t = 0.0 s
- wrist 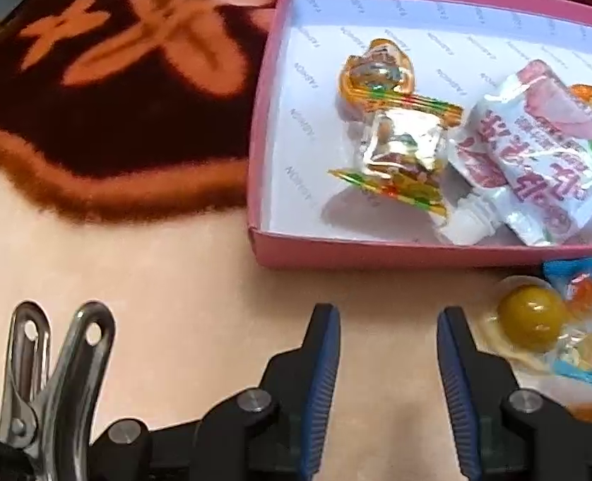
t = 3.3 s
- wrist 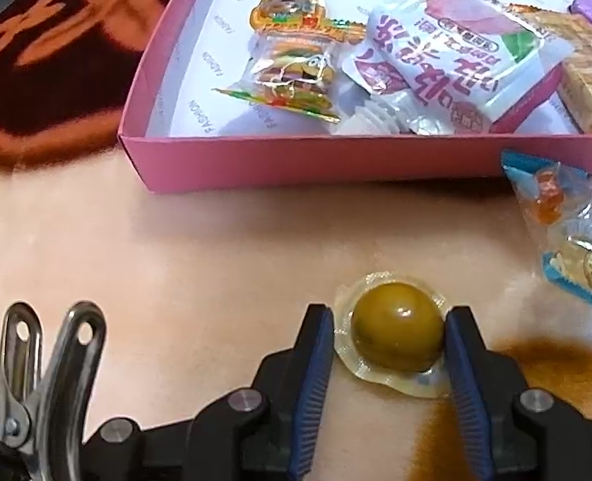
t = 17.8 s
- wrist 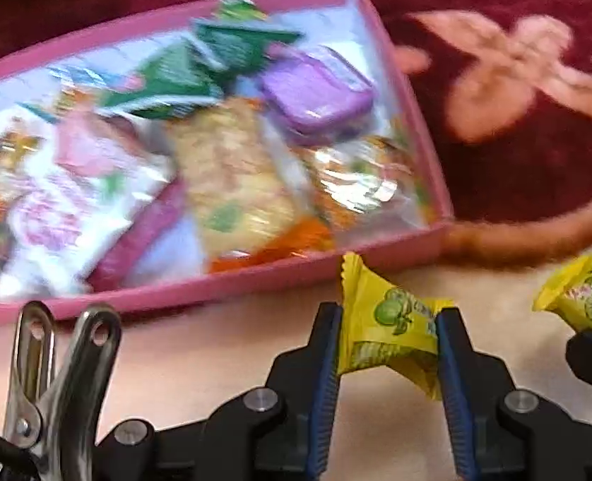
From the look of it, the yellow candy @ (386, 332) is 11 cm from the camera.
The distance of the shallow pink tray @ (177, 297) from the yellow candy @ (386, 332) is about 8 cm.
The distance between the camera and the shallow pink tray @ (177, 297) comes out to 15 cm.
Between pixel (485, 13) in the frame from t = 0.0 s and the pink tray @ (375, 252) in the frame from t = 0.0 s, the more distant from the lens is pixel (485, 13) in the frame from t = 0.0 s.
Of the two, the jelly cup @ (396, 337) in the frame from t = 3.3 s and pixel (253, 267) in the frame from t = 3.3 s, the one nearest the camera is the jelly cup @ (396, 337) in the frame from t = 3.3 s.
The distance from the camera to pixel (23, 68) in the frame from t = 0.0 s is 25 cm.
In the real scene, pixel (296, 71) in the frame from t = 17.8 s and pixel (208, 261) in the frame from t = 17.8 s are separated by 11 cm, point to point.
